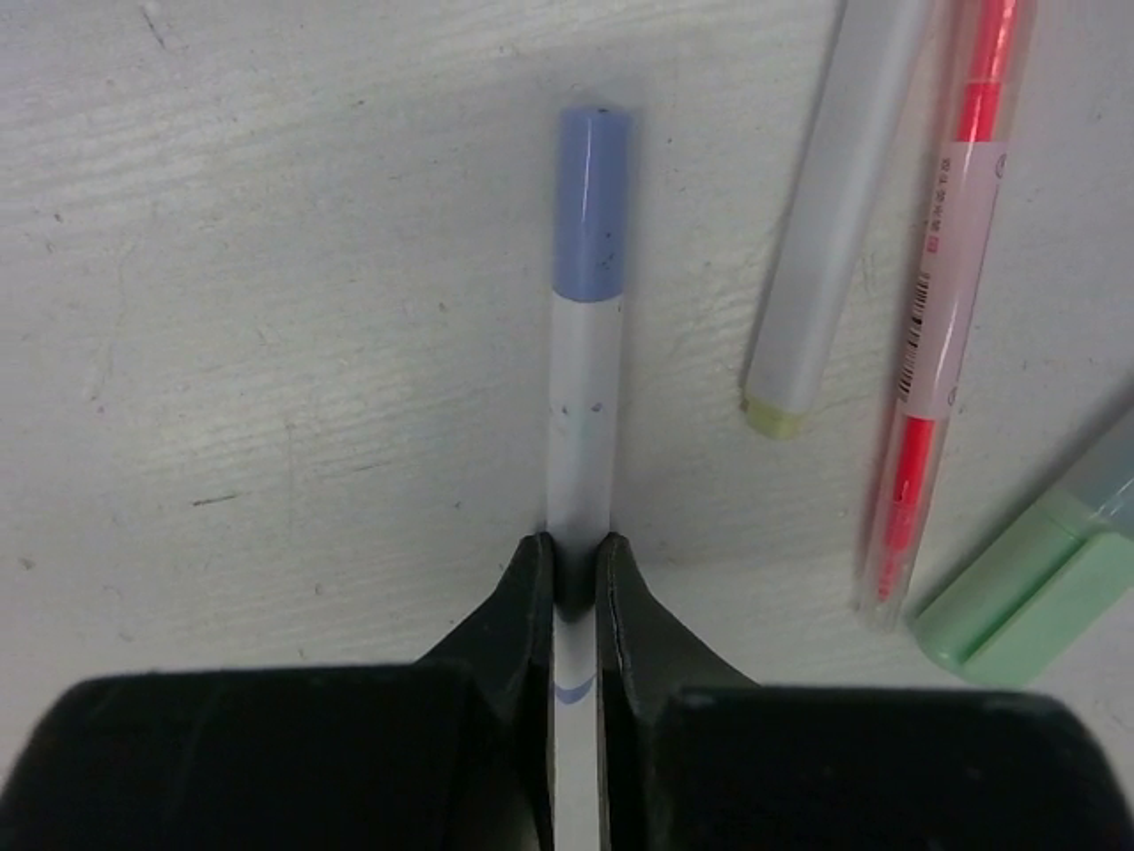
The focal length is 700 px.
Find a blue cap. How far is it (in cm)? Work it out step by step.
Location: (592, 199)
Opposite edges: (587, 302), (596, 109)
Apparent span = √((596 - 587)² + (302 - 109)²) = 193 px
Actual span ≈ 3.0 cm
Distance from the camera = focal length · actual span / apparent span = 700 · 3.0 / 193 = 10.9 cm
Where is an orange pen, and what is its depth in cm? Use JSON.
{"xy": [939, 318], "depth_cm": 12.2}
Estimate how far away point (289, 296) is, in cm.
12.9
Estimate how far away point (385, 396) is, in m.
0.137
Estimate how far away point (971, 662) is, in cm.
14.7
